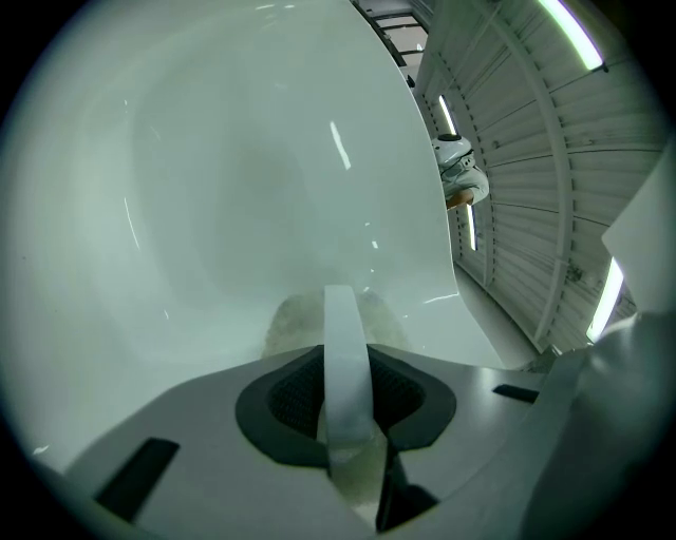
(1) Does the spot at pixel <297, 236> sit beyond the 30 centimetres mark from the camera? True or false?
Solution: False
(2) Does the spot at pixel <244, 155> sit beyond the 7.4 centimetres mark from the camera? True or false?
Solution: True
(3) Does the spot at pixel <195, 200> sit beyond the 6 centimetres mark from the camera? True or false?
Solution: True
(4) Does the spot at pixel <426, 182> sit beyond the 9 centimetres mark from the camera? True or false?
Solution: True
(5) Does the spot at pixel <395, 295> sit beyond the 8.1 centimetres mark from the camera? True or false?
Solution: True
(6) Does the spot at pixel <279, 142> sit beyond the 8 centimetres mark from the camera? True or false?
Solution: True
